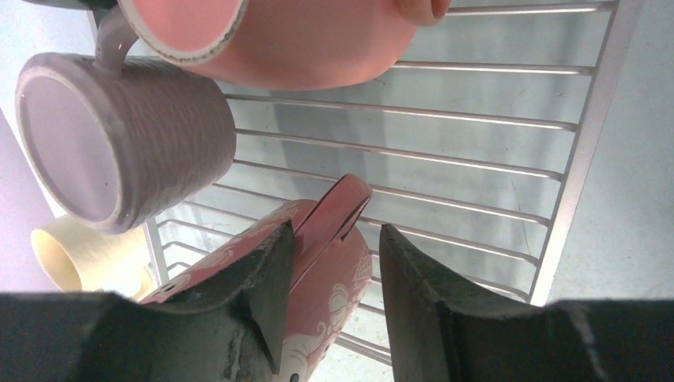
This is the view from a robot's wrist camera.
[request] Give the depth of the spot at pixel column 527, row 277 relative to the camera. Measure in mm. Format: JSON
[reply] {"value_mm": 230}
[request] Which one is farther, camera-wise: the spot at pixel column 355, row 168 or the spot at pixel column 60, row 95? Format: JSON
[reply] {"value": "spot at pixel column 355, row 168"}
[request] Compute the depth of the spot at pixel column 546, row 281 in camera coordinates. Measure in mm. Format: JSON
[reply] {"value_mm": 157}
[request] Please report the distance between the lens and the spot at pixel column 289, row 165. Measure in mm. Format: JSON
[reply] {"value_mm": 286}
[request] What's the z-distance of the spot at pixel column 183, row 227 from the camera (mm)? Format: JSON
[reply] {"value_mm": 387}
[request] Distance of the spot at pixel column 402, row 25 from the lens (mm)? Format: JSON
[reply] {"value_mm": 141}
